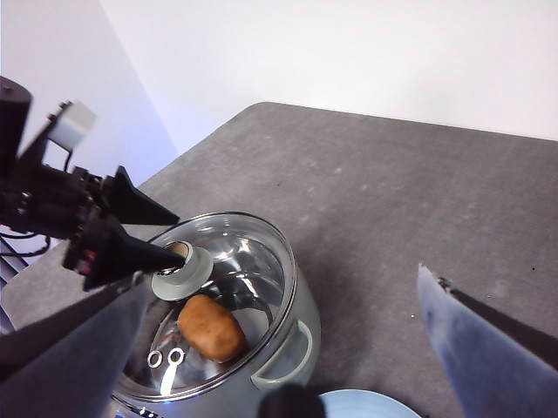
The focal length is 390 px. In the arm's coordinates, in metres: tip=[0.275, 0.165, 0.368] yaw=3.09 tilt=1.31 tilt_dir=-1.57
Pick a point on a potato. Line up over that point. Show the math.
Potato: pixel (210, 327)
Spot straight below the gripper: below the picture
Gap right in the picture: about -0.138 m
Gap up in the picture: about 0.185 m
Picture right, in the arm's axes = (cos(yaw), sin(yaw)) = (cos(3.09), sin(3.09)) = (-0.999, 0.052)
Picture up, in the arm's axes = (-sin(yaw), cos(yaw)) = (-0.052, -0.999)
Move = gap right * picture right + gap up * picture up = -0.138 * (-0.999, 0.052) + 0.185 * (-0.052, -0.999) = (0.128, -0.192) m
Target = tip + move = (0.275, 0.165) + (0.128, -0.192) = (0.403, -0.027) m
Distance to move = sqrt(0.128^2 + (-0.192)^2) = 0.231 m
Lined up before moving (within 0.02 m)? 0.231 >= 0.02, so no
